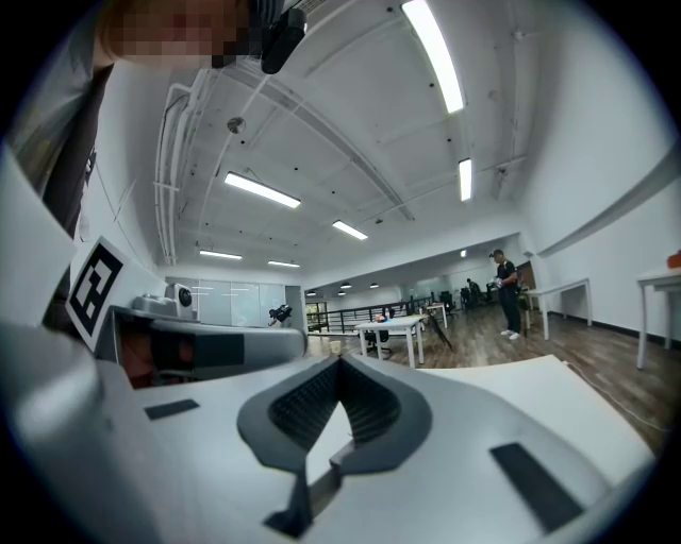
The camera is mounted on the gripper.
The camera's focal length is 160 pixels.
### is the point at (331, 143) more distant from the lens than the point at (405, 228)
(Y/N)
N

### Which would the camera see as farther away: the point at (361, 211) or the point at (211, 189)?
point at (361, 211)

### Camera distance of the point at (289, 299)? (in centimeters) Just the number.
589

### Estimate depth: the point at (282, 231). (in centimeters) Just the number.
450

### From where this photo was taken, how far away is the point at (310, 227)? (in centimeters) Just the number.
454

